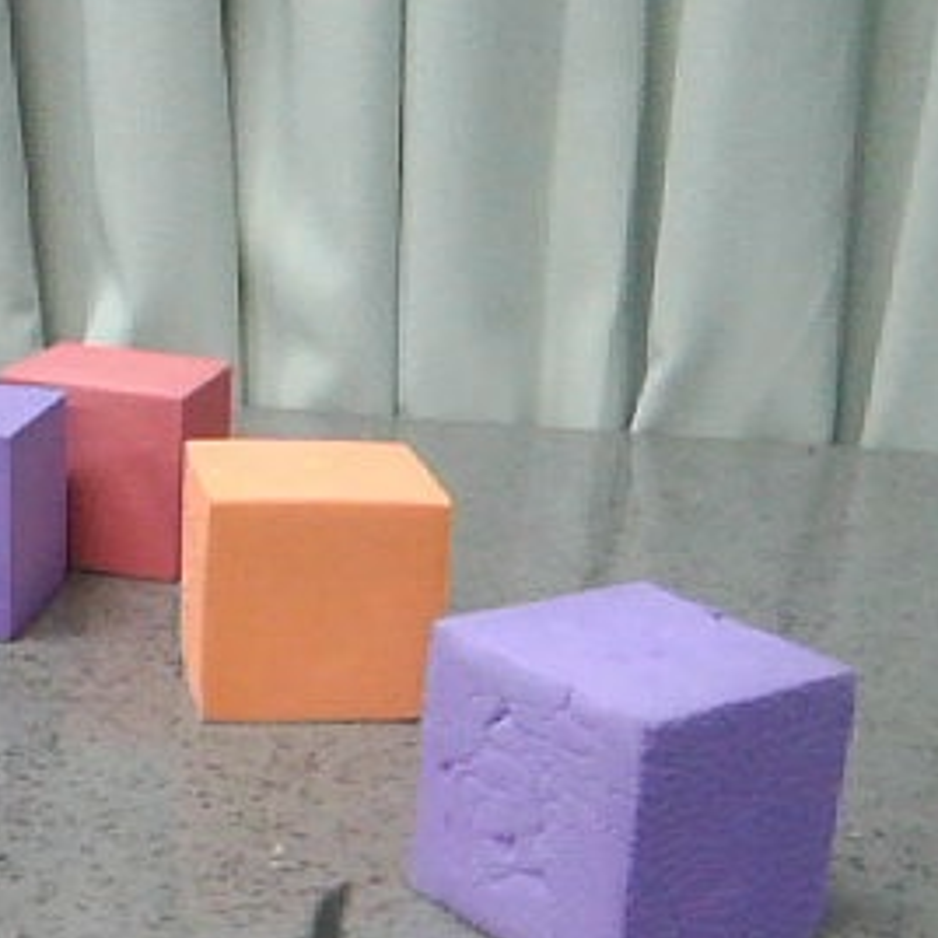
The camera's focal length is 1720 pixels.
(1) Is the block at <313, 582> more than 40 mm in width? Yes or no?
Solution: Yes
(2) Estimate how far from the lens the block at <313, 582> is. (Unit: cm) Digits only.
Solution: 42.4
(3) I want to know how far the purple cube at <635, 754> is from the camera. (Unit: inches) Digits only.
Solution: 11.8
